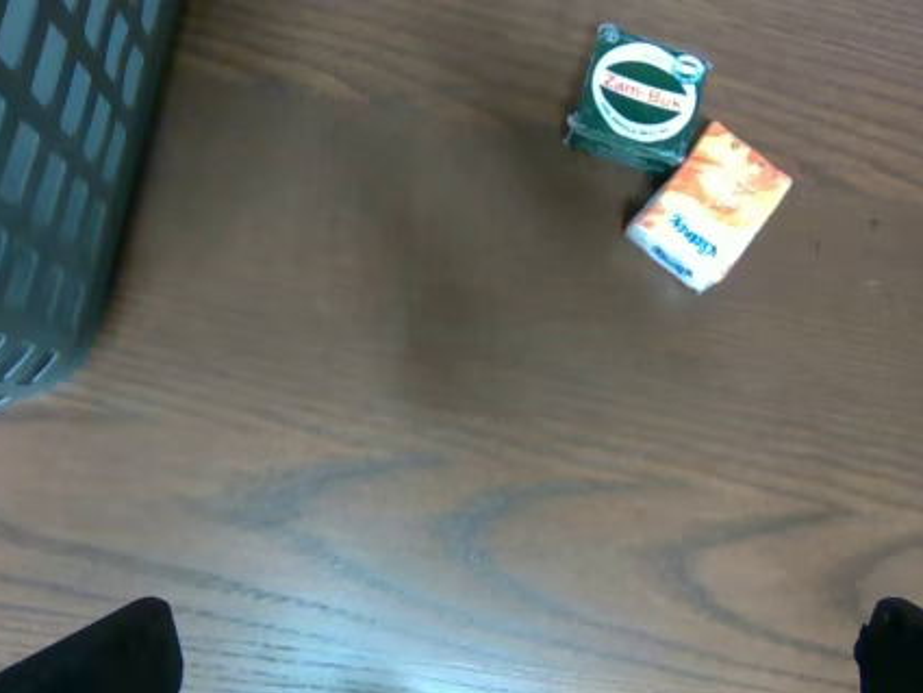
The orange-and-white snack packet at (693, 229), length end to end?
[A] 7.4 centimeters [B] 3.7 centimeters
[A] 7.4 centimeters
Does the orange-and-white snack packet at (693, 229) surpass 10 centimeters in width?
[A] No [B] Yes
[A] No
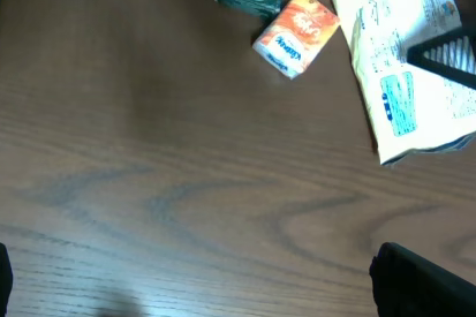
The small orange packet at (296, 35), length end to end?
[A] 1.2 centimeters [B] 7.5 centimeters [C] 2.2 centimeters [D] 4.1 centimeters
[B] 7.5 centimeters
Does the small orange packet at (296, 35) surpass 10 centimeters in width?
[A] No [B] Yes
[A] No
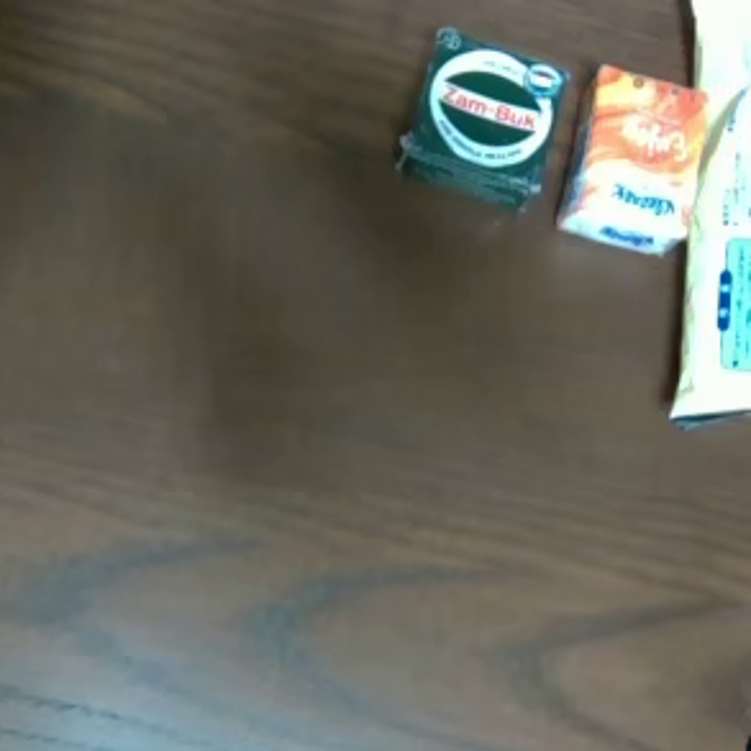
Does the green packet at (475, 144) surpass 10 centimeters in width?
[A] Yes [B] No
[B] No
